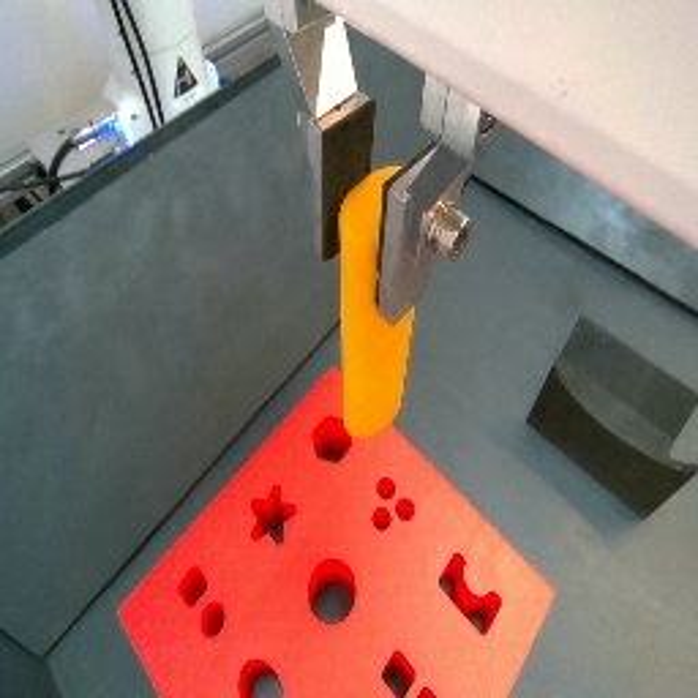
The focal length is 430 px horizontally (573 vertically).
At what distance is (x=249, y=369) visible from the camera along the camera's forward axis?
1.421 feet

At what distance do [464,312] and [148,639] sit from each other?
397mm

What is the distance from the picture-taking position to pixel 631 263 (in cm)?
51.8

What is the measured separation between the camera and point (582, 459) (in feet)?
1.328

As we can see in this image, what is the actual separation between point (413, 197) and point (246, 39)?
0.964m

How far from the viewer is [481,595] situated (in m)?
0.312

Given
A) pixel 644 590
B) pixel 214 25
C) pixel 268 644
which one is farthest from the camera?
pixel 214 25

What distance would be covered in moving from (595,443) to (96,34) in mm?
848

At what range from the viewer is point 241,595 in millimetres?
315

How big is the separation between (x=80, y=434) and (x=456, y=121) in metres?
0.363

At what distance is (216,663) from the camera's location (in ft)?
0.965

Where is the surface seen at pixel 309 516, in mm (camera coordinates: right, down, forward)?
(-25, 99, 341)

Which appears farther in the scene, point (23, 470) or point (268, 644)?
point (23, 470)

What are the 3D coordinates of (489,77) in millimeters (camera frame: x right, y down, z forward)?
(23, -32, 67)

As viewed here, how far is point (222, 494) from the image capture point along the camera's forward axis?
1.154ft

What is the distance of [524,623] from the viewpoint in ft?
0.994

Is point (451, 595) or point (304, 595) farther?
point (451, 595)

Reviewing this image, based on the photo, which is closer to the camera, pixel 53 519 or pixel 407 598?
pixel 407 598

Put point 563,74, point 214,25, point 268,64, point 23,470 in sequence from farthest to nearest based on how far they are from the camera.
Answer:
1. point 214,25
2. point 268,64
3. point 23,470
4. point 563,74

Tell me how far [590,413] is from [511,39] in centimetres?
37.3

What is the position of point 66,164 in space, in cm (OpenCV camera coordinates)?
(-40.0, -20.5, 61.7)

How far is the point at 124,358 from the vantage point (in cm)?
37.0

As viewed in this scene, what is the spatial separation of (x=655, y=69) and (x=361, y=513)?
0.315 meters
